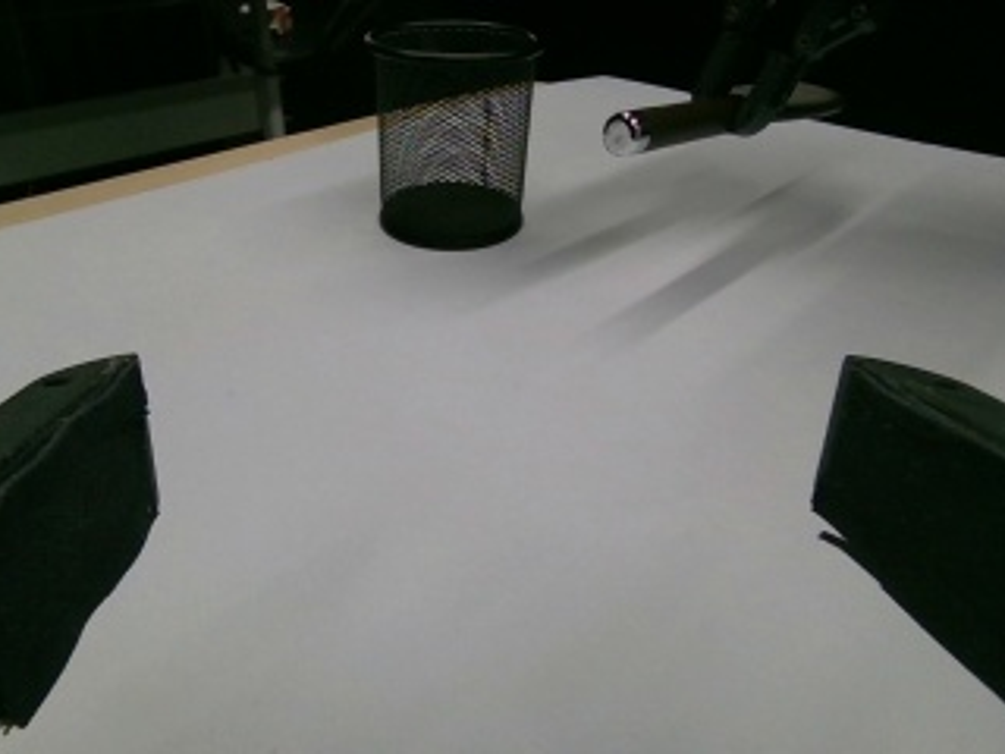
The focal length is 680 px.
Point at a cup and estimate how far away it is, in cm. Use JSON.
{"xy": [453, 64], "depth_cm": 31.2}
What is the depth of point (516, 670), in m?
0.176
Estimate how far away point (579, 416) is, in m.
0.259
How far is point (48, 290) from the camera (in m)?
0.333
